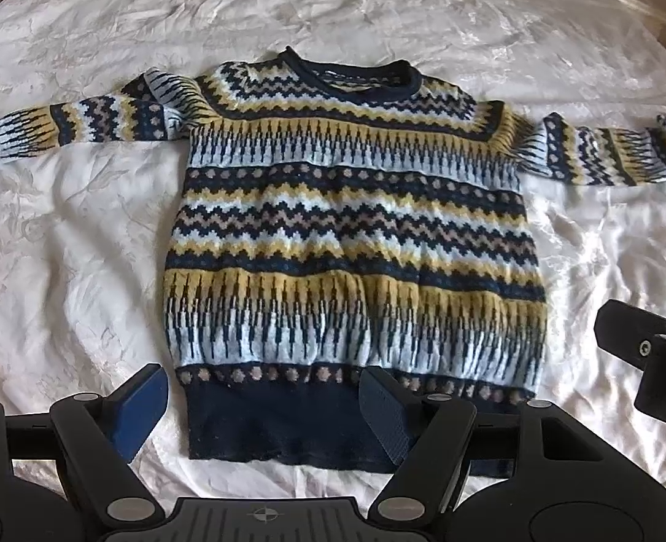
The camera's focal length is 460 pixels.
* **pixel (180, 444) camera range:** 0.34 m.
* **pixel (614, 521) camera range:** 0.05 m.
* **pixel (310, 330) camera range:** 0.38 m.
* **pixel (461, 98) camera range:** 0.61 m.
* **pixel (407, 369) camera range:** 0.39 m.
